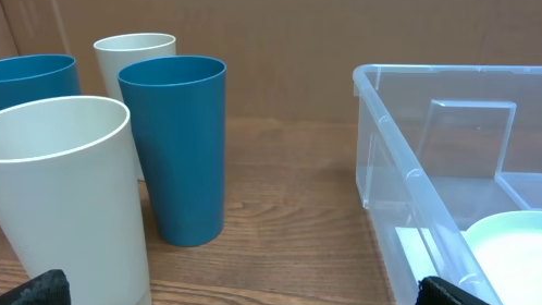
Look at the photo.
Input: Suppose the gripper picks items starting from the bottom of the frame and working up. Which of the blue cup at 173,85 or the white cup at 38,161 does it pick first?
Output: the white cup
Input: Which should a helper touch first if told to work through the objects from left to right in this photo, the white cup at 38,161 or the blue cup at 173,85?
Output: the white cup
Input: To drag the blue cup at 173,85 away from the white cup at 38,161, should I pull it rightward in the picture?
Output: yes
Input: Which of the blue cup at 173,85 or the white cup at 38,161 would a ball rolled straight from the camera at constant speed take longer to hit, if aimed at each in turn?
Output: the blue cup
